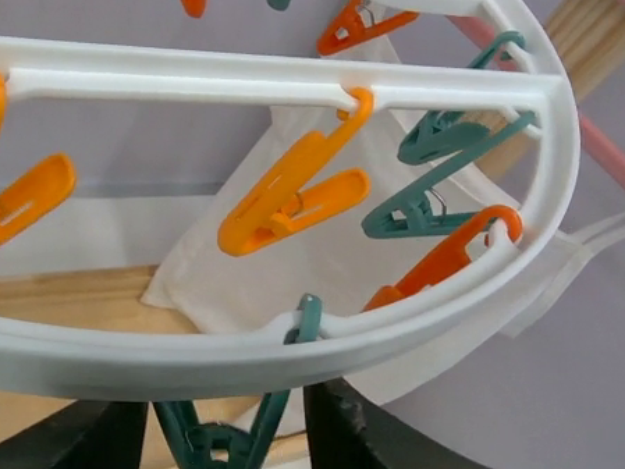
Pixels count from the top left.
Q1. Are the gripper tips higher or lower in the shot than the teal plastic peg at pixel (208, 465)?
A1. higher

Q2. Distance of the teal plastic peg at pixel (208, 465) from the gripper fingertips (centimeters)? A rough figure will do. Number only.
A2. 3

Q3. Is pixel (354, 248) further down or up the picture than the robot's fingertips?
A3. up

